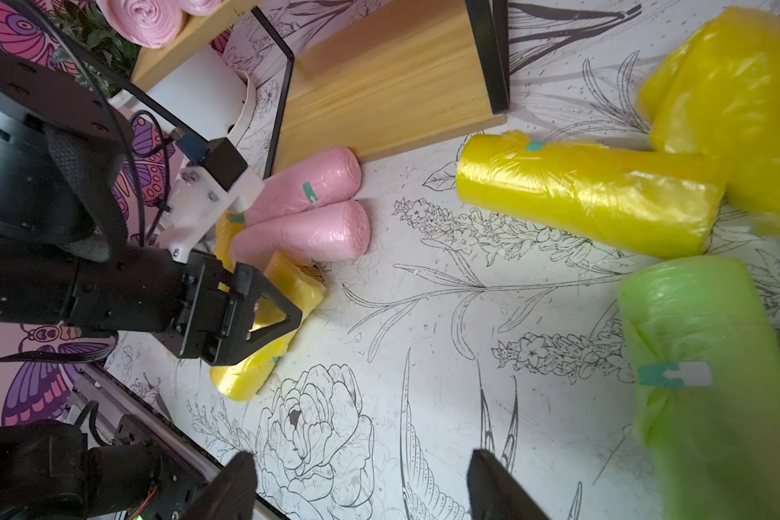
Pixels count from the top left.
Relative to the gripper, the yellow roll seen at (637,200) is on the right.
Depth-wise, along the approach, the pale pink roll seen at (325,234) lies in front of the fingers by 21.9 centimetres.
With the gripper as reference, the pale pink roll seen at (325,234) sits to the left.
The gripper's vertical error to the yellow roll seen at (637,200), expressed in its own frame, is 4.8 centimetres up.
The straight-line distance between the gripper tips and the green roll seen at (721,426) is 15.5 centimetres.
To be level with the yellow roll seen at (637,200), the gripper must still advance 11.0 centimetres.
